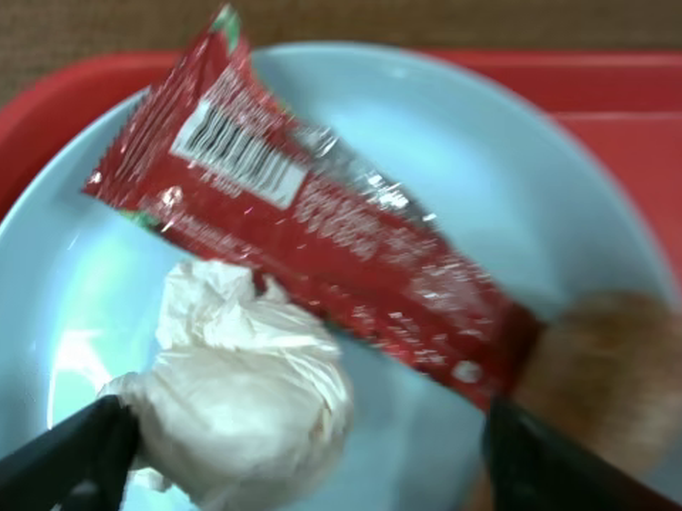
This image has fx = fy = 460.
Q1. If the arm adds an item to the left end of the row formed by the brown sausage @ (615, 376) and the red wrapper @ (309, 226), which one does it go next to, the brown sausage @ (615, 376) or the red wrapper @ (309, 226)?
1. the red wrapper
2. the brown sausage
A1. 1

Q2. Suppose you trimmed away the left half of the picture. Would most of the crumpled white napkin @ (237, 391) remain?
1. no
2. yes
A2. 1

